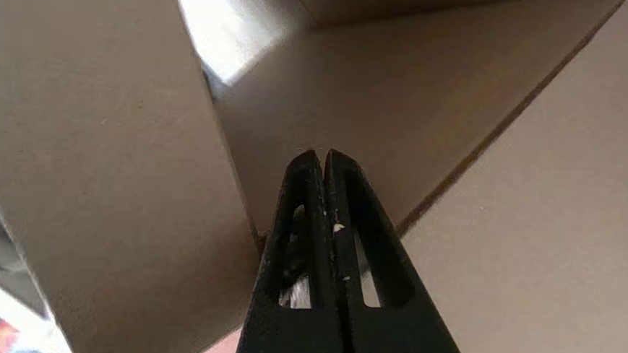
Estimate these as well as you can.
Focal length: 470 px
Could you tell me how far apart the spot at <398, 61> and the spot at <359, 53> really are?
4.4 centimeters
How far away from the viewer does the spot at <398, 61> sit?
21.6 centimeters
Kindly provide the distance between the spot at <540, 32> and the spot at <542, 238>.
7.7 centimeters
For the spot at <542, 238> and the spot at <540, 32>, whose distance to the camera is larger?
The spot at <540, 32>
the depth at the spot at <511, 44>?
17.5 centimeters
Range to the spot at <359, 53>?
25.5 centimeters
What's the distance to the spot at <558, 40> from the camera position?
16.0 centimeters
